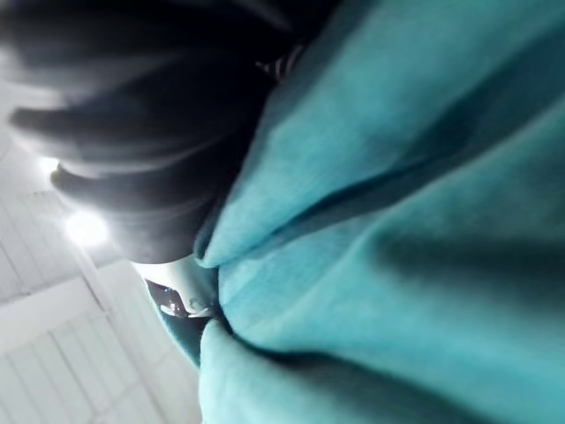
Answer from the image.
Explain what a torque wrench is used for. A torque wrench is used to tighten a bolt or nut to a specific torque.
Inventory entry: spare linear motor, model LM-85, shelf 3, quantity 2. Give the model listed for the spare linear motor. The spare linear motor is model LM-85.
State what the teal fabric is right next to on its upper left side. The teal fabric is right next to a dark, puffy-looking material with folds.
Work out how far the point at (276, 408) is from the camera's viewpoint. In this image, the depth of the point at (276, 408) is roughly 7.4 centimetres.
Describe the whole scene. A large piece of folded teal fabric fills the right side of the view, with a dark, bulging material at the upper left. Between them at the lower left is a small white and black part, and behind it is a pale panelled surface with bright lights. Much of the picture is blurry.
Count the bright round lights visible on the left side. Two lights
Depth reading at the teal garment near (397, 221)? The camera is separated from the teal garment near (397, 221) by 5.6 centimetres.
